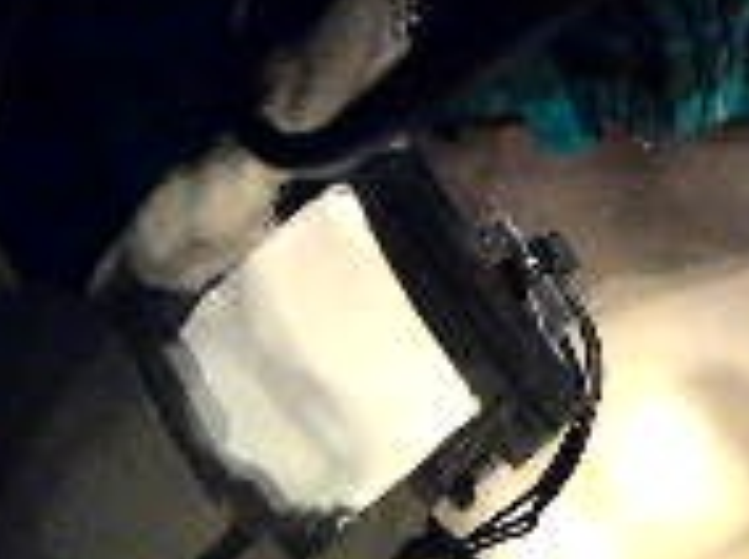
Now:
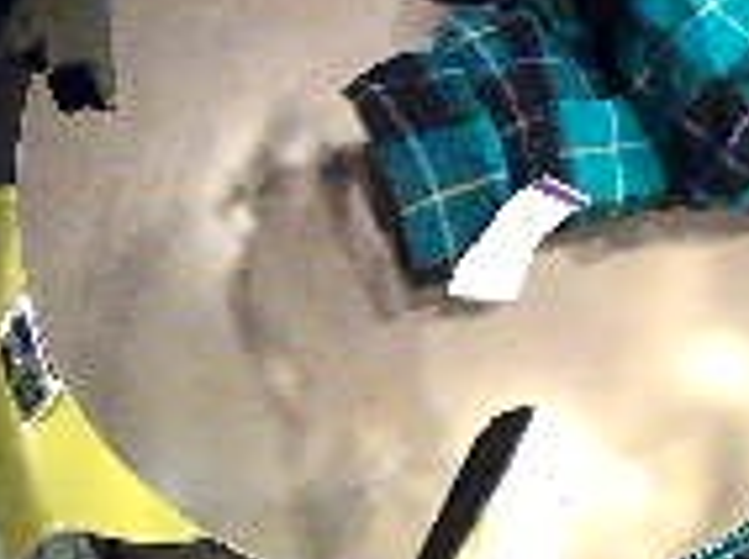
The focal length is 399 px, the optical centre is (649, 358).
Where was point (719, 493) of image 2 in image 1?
out of view
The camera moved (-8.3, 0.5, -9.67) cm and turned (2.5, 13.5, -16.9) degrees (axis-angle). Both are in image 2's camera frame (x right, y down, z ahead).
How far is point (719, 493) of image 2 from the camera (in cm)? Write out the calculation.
In image 1: out of view, so can't triangulate
Estimated depth ≈ 32.0 cm
